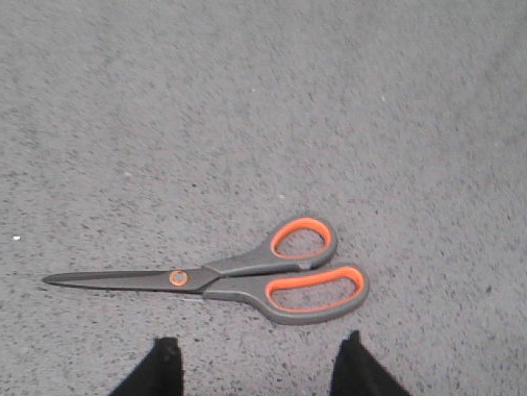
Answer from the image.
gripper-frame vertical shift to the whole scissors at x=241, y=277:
71 mm down
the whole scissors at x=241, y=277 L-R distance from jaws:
10 mm left
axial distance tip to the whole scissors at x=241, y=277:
197 mm
